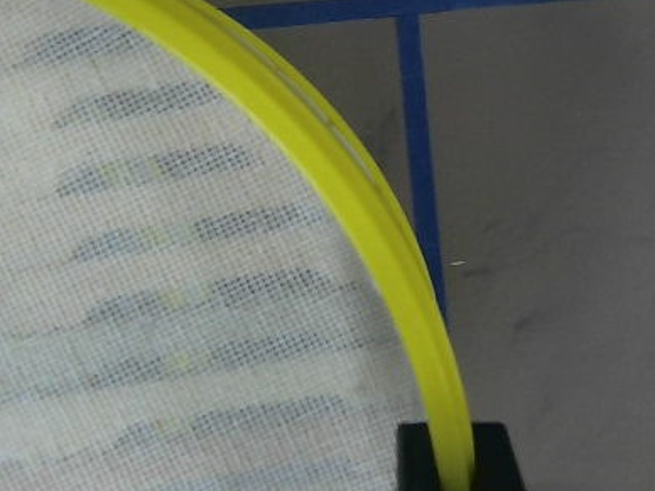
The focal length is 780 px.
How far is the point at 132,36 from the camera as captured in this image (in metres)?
0.16

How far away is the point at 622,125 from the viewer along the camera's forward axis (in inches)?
12.78

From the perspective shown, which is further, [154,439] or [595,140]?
[595,140]

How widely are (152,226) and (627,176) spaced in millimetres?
229

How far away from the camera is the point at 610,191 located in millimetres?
328

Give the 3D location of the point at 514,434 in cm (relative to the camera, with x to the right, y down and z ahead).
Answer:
(8.1, 8.2, 33.9)

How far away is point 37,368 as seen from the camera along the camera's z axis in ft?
0.59

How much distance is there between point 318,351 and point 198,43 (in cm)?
7.4

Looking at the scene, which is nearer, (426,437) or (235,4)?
(426,437)

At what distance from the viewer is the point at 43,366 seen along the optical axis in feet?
0.59

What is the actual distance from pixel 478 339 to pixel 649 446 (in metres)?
0.09

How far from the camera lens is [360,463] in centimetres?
17.3

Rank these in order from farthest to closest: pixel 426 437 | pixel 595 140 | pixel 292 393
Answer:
pixel 595 140, pixel 292 393, pixel 426 437

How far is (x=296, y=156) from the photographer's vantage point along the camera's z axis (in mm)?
131

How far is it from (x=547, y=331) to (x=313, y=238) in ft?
0.66

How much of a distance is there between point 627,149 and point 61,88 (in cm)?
24.3

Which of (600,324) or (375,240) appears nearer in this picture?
(375,240)

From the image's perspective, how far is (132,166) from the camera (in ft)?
0.56

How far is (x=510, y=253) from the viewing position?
1.089 feet

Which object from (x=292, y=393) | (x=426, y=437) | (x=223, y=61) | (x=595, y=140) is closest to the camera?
(x=223, y=61)

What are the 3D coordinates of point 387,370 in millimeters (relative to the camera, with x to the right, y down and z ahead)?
(13, 26, 165)

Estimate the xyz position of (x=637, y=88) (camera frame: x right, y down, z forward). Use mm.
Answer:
(134, -67, 323)

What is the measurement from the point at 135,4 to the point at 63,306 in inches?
3.09
